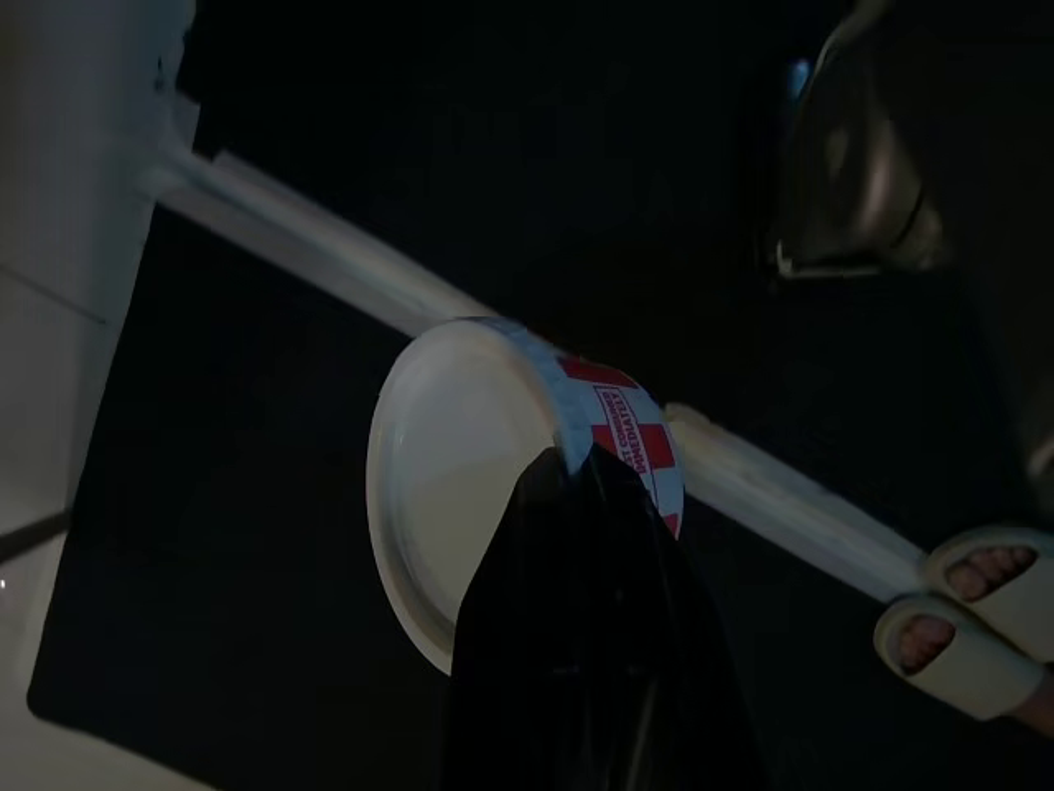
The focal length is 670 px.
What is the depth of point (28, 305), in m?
0.585
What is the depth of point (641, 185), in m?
0.462
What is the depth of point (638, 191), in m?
0.464
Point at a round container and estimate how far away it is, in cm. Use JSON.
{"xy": [478, 396], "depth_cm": 13.6}
